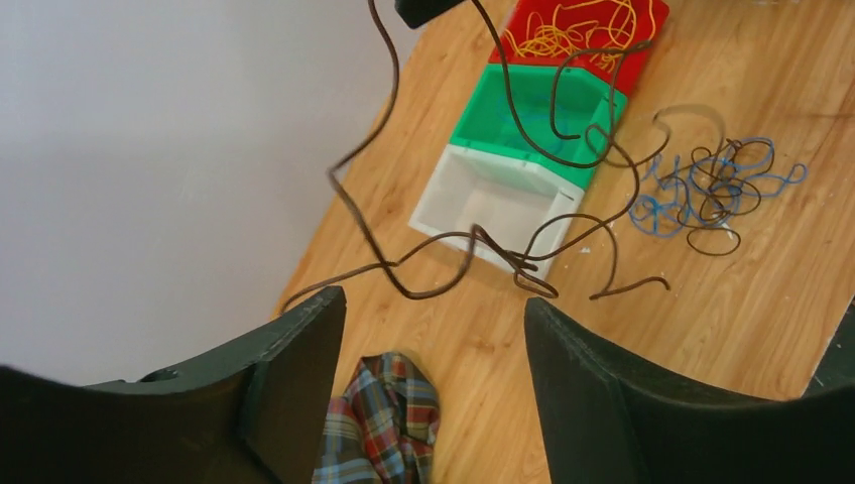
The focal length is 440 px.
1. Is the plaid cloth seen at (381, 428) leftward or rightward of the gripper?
Left, I think.
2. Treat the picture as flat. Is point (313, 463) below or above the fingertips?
In the picture, point (313, 463) is below the fingertips.
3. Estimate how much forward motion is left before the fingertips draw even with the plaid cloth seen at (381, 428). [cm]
8 cm ahead.
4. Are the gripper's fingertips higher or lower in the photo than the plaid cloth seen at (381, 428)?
The gripper's fingertips are higher in the photo.
